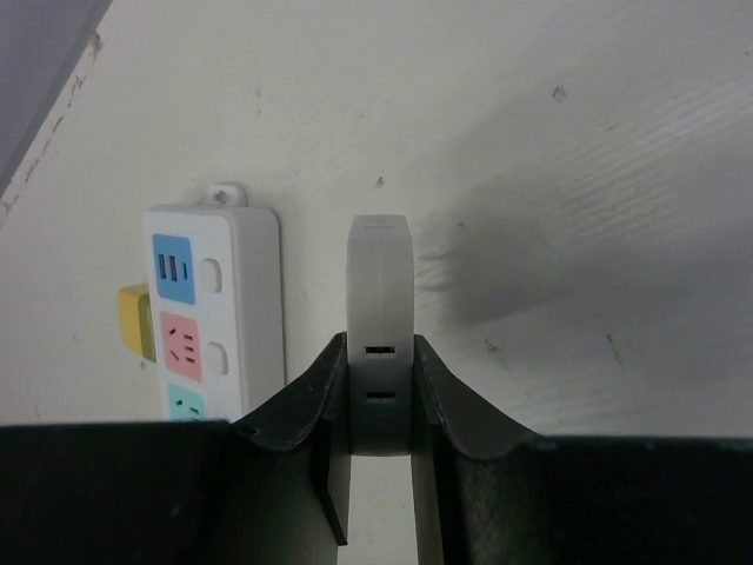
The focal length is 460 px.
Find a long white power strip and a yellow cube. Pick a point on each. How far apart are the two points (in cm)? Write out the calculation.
Long white power strip: at (215, 294), depth ~ 21.7 cm
Yellow cube: at (134, 311), depth ~ 26.8 cm
Offset across the image ~ 6.7 cm
Depth offset = 26.8 - 21.7 = 5.1 cm
Straight-line distance = sqrt(offset across the image**2 + depth offset**2) = sqrt(6.7**2 + 5.1**2) = 8.4 cm
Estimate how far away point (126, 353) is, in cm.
34.6
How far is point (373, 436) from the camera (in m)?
0.12
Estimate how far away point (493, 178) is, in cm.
16.2
